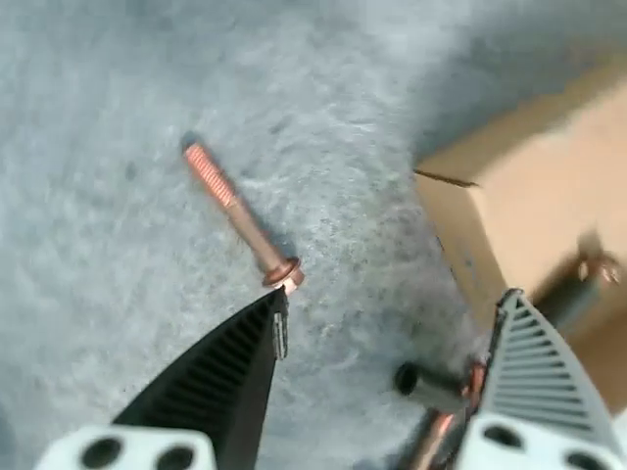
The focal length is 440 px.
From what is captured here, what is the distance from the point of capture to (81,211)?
0.18m

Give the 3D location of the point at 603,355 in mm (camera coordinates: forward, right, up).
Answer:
(251, 164, -68)

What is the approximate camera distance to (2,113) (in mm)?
165

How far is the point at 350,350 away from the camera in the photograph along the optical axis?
0.23 m

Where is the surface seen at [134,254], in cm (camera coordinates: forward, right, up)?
(18.8, -7.6, -0.8)

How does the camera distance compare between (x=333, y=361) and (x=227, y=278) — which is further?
(x=333, y=361)

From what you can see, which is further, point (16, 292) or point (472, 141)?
point (472, 141)

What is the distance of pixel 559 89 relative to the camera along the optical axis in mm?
213

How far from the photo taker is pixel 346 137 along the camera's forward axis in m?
0.20

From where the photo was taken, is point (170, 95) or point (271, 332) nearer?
point (271, 332)

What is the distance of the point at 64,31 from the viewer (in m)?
0.16

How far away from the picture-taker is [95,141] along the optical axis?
0.573ft

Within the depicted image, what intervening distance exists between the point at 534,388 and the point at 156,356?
163 mm

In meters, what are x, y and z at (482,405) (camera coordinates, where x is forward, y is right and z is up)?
(0.083, 0.032, -0.032)

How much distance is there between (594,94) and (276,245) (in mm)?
149

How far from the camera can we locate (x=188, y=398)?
89mm

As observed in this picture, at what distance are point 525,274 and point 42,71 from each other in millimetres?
239

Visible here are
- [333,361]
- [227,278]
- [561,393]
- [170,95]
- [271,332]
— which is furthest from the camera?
[333,361]

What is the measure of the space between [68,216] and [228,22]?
10.1 centimetres

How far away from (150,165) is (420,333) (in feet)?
0.51

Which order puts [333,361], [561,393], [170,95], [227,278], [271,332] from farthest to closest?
[333,361] > [227,278] > [170,95] > [271,332] > [561,393]

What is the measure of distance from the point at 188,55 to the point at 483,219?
0.427ft

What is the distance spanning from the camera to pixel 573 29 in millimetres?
211
